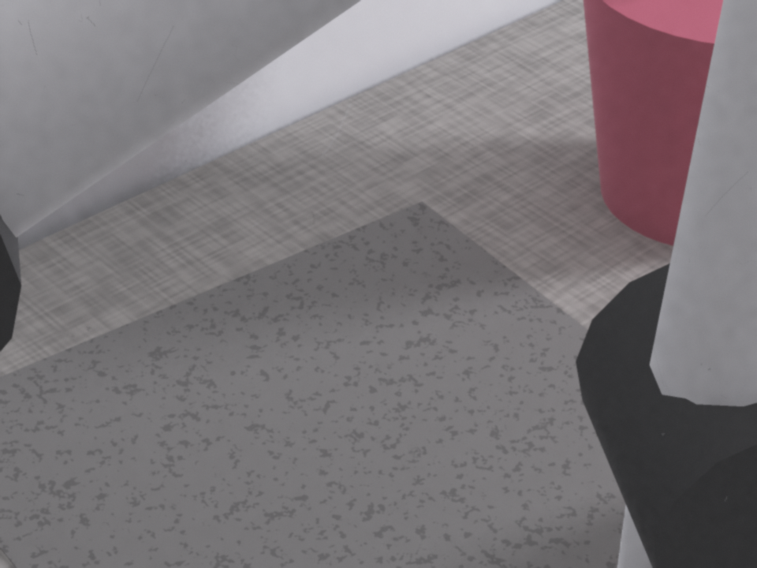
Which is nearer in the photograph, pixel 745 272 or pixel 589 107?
pixel 745 272

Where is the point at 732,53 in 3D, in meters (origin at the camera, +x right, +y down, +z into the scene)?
(0.082, -0.054, 0.448)

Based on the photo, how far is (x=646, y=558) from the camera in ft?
1.777

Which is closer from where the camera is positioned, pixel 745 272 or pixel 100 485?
pixel 745 272

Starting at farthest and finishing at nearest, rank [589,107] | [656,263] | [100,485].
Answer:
[589,107], [656,263], [100,485]

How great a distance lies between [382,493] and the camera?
741 millimetres

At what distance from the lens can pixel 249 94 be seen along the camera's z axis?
0.929m

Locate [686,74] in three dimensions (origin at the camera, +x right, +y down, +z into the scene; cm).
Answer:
(12.8, -8.7, 80.1)

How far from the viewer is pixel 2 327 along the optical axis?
0.452 metres

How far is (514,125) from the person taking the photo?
0.951 meters

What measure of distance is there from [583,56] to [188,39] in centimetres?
61.1

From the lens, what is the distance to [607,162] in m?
0.875

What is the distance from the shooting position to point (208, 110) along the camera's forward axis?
3.003ft

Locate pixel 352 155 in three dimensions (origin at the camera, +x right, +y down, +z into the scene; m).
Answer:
(-0.013, -0.062, 0.927)

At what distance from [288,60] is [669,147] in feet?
0.672

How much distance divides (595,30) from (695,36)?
56mm

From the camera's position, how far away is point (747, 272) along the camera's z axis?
47.0cm

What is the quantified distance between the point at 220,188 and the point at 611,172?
0.598ft

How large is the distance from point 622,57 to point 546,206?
0.102 meters

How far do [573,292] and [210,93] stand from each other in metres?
0.432

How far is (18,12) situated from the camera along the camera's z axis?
1.390ft

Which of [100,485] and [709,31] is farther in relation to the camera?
[709,31]

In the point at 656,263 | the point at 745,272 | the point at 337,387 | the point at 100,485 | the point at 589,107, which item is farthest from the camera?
the point at 589,107
